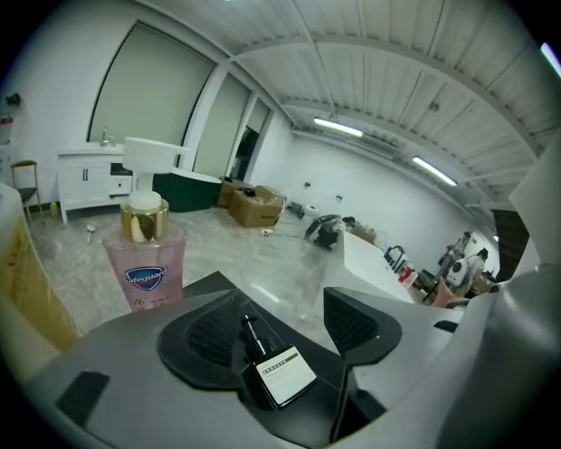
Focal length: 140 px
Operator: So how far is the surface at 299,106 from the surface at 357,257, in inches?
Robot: 136.2 in.
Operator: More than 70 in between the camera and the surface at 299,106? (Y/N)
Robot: Y.
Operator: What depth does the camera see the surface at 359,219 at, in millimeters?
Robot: 3833 mm.
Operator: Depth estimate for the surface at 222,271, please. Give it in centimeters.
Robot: 124.3 cm.
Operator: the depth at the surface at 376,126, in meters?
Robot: 2.029 m.
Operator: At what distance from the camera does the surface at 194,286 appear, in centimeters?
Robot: 24.7 cm.
